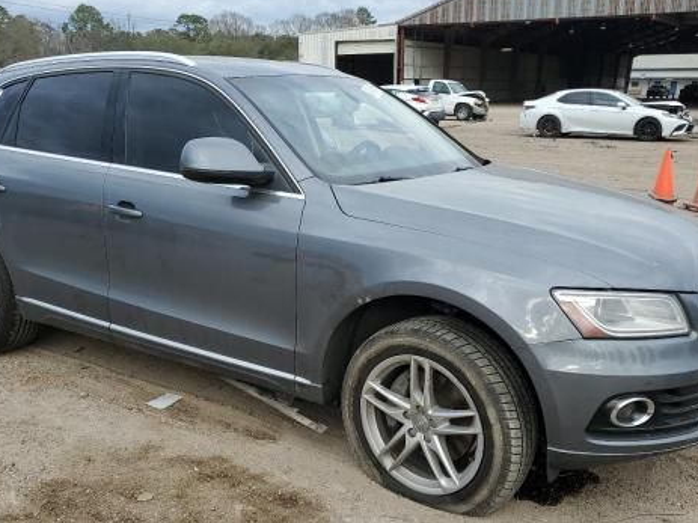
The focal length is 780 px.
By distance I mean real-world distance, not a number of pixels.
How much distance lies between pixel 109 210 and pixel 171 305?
0.59 metres

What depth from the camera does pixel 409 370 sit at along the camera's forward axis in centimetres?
314

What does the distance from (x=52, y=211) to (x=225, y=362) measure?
133 cm

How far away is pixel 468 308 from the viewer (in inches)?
113

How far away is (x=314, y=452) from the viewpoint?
3.62 m

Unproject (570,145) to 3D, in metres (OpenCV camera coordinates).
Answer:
(6.01, -3.14, 21.38)

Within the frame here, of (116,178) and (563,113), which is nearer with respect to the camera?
(116,178)

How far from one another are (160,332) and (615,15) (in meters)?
39.5

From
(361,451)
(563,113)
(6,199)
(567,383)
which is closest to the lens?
(567,383)

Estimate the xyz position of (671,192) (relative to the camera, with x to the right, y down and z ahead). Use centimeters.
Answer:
(443, -95, 1081)

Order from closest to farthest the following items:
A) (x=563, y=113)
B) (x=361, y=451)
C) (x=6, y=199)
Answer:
1. (x=361, y=451)
2. (x=6, y=199)
3. (x=563, y=113)

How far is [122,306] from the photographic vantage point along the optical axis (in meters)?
3.93

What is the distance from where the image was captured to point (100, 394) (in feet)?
14.0

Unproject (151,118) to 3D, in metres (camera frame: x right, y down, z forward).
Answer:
(-0.98, -0.71, 3.91)

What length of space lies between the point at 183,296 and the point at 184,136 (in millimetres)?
771

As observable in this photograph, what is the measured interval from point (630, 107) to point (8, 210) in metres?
21.4

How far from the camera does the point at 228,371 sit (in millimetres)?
3619

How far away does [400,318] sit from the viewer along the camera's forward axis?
3.26m

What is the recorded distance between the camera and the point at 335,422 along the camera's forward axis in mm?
3948

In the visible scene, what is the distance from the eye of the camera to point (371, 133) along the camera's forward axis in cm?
398

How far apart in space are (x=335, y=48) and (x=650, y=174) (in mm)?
39495

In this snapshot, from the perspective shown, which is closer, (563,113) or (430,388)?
(430,388)

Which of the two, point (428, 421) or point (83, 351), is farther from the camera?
point (83, 351)
